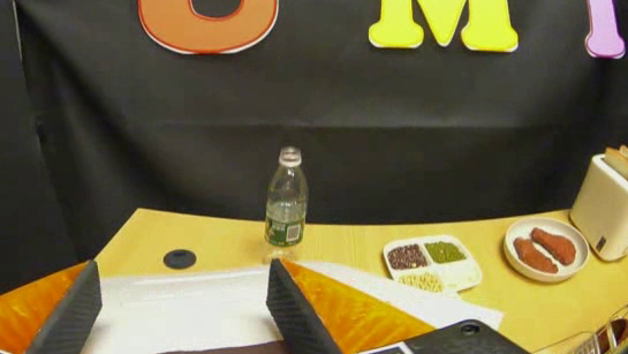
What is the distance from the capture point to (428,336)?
0.306 feet

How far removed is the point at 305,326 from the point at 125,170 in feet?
2.315

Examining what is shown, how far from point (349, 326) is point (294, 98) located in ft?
1.939

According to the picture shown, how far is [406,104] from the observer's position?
695 mm

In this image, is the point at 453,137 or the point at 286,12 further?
the point at 453,137

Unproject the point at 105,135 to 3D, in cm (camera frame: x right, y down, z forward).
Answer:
(-42.1, -8.7, 65.6)

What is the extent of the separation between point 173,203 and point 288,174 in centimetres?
35.3

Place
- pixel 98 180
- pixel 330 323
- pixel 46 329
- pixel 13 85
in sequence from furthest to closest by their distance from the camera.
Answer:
pixel 98 180
pixel 13 85
pixel 330 323
pixel 46 329

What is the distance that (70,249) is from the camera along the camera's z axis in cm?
74.2

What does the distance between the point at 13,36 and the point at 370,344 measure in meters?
0.782

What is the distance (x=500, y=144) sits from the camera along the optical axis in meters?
0.748

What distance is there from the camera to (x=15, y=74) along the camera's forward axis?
50.9 centimetres

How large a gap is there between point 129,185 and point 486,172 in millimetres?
791

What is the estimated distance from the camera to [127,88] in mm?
606

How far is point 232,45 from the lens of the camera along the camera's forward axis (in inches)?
23.68

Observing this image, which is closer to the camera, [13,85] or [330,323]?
[330,323]

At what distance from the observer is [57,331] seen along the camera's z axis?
84 millimetres

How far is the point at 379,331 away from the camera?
107 millimetres

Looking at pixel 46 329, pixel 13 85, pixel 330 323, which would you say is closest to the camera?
pixel 46 329

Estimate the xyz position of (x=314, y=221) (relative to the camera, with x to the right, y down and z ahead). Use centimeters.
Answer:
(0.4, 10.9, 78.6)

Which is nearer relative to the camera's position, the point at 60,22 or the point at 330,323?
the point at 330,323

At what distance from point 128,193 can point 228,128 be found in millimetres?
287

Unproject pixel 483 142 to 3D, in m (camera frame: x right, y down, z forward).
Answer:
(0.376, -0.064, 0.742)
